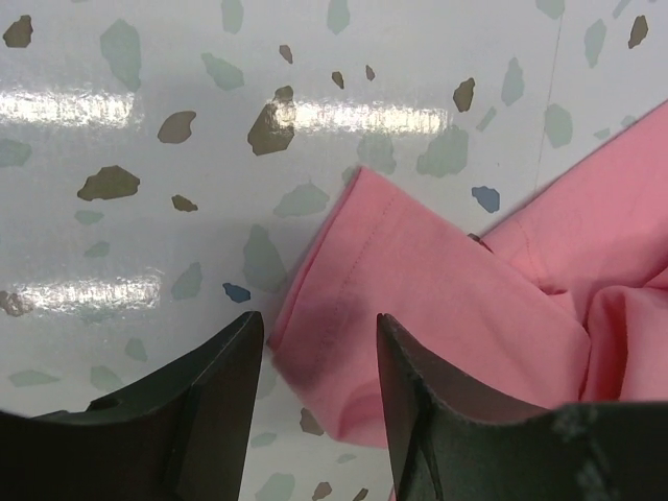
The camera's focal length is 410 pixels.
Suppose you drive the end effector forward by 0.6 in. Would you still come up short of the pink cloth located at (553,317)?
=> Yes.
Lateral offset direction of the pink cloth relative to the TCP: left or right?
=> Right.
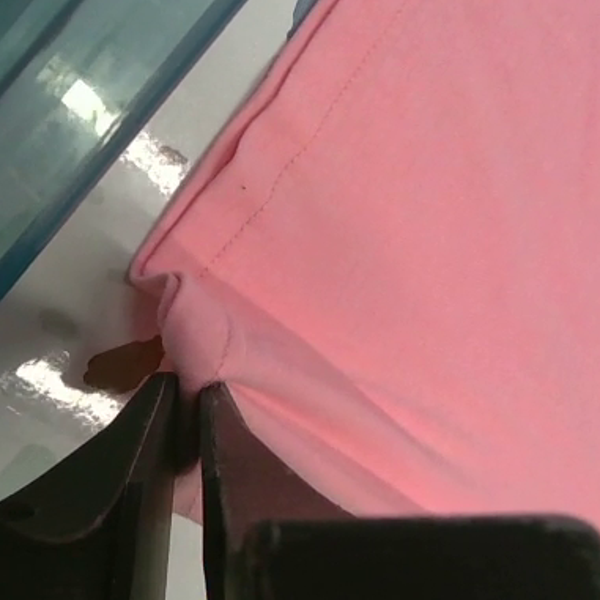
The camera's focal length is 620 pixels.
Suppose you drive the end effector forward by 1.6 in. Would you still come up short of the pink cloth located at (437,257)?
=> Yes.
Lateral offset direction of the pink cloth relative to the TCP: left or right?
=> Right.
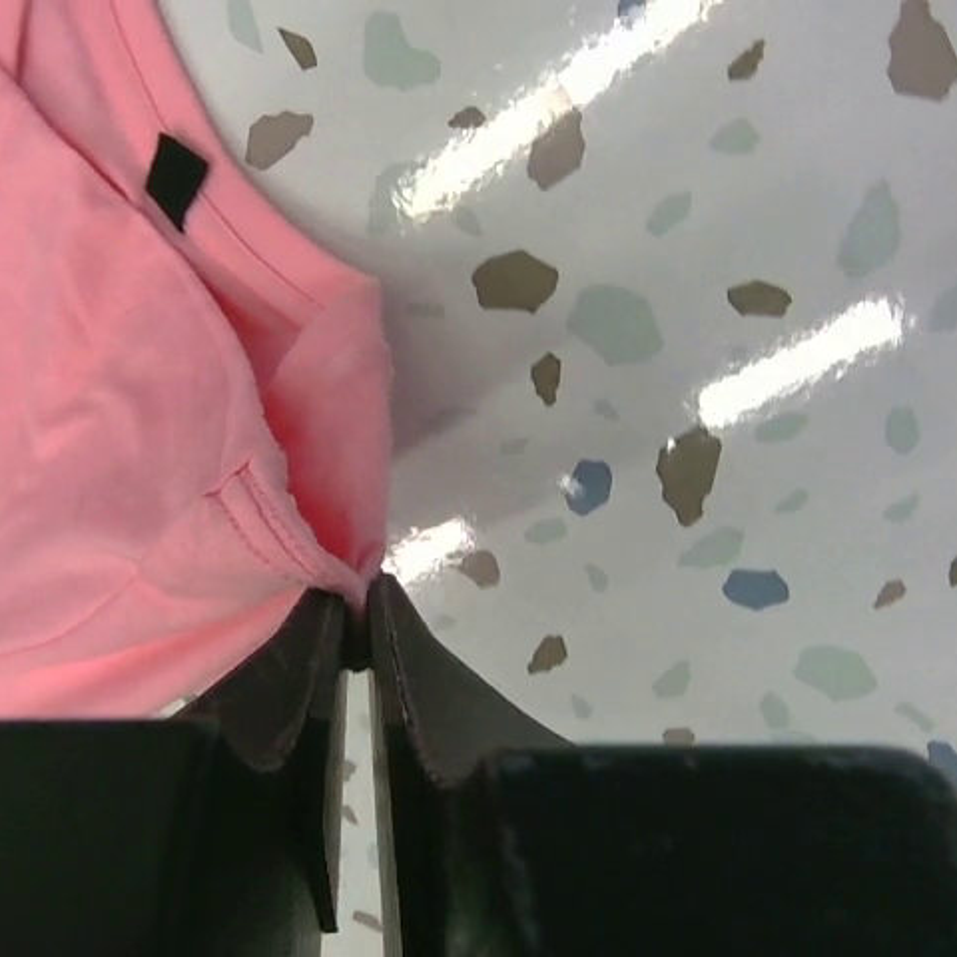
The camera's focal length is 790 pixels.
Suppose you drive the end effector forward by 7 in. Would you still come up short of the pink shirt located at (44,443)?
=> No.
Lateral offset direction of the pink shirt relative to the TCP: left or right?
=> Left.
